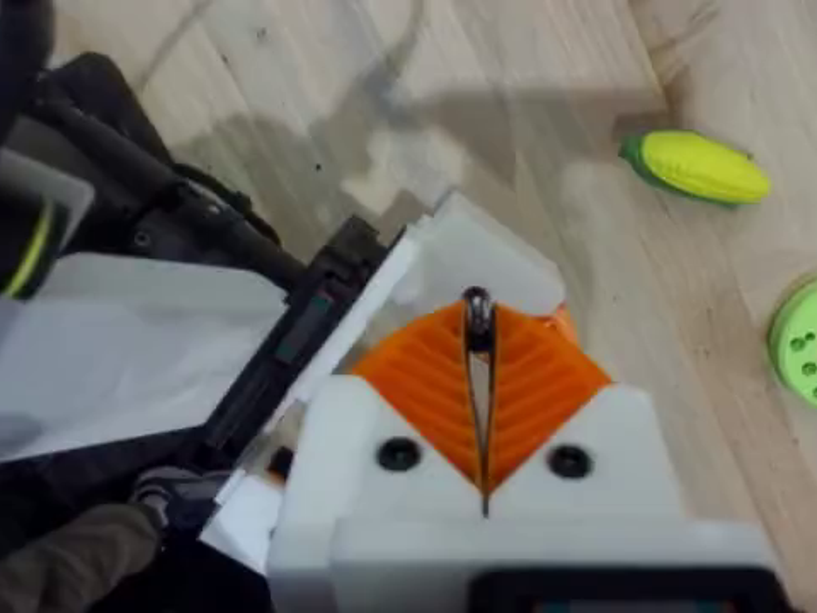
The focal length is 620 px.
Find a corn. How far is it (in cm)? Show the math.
Pixel: (697, 166)
Endpoints: (623, 141), (770, 190)
Size in the image = √((770 − 623)² + (190 − 141)²) = 155 px
Actual size ≈ 9.2 cm
Distance = focal length × actual size / size in the image = 620 × 9.2 / 155 = 36.8 cm
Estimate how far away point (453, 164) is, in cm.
38.7
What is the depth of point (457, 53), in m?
0.370
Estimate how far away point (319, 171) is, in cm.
39.0
